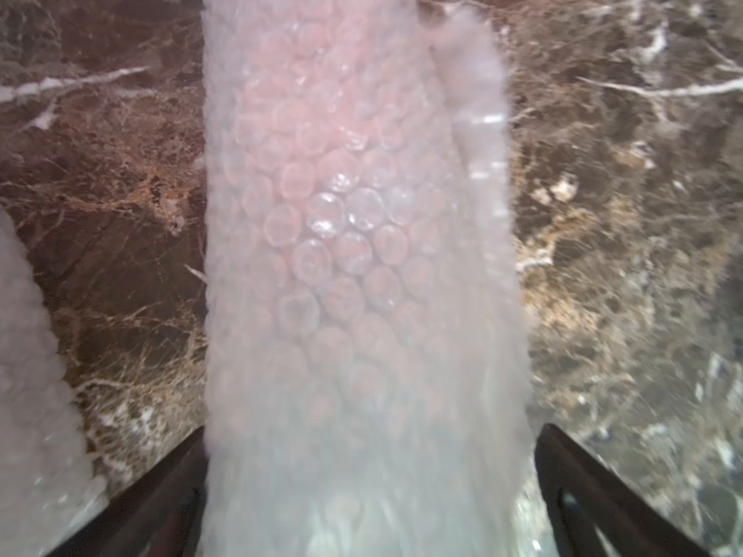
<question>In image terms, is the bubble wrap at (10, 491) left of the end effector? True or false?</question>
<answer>true</answer>
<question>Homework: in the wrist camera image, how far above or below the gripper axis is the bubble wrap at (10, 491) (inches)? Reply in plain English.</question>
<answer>In the gripper's frame, the bubble wrap at (10, 491) sits relative to its pointing line, up or down, at 1.0 inches down.</answer>
